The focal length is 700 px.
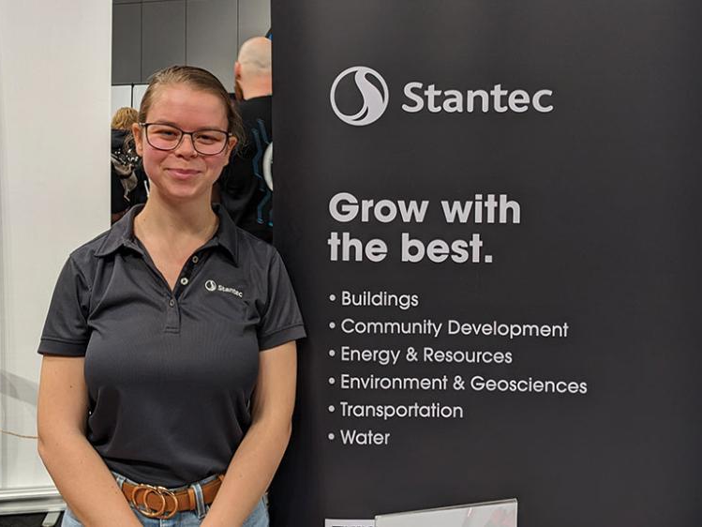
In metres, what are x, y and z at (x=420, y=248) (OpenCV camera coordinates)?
(0.13, -0.03, 1.33)

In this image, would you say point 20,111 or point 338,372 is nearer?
point 338,372

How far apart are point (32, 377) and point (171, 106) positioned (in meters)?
2.00

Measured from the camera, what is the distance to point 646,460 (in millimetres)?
1328

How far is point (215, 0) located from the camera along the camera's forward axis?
319 cm

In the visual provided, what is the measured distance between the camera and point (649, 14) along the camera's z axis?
1.27 metres

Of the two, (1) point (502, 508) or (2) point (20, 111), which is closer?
(1) point (502, 508)

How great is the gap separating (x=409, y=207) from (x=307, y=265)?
0.73 ft

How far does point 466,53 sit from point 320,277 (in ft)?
1.63

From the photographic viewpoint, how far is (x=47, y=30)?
2.67m

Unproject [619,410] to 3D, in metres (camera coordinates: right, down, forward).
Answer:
(0.50, 0.27, 1.32)

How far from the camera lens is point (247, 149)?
198 cm

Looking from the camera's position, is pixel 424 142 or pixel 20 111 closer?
pixel 424 142

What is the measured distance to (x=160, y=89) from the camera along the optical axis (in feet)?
4.04

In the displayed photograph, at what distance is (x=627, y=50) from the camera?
4.21 feet

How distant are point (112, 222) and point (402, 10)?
181 cm

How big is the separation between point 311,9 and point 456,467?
2.99 ft

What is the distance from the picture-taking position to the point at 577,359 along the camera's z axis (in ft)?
4.34

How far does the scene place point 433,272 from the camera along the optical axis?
1336mm

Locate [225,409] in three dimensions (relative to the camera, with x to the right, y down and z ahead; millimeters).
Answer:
(-228, 264, 1266)

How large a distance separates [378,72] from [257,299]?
0.48m
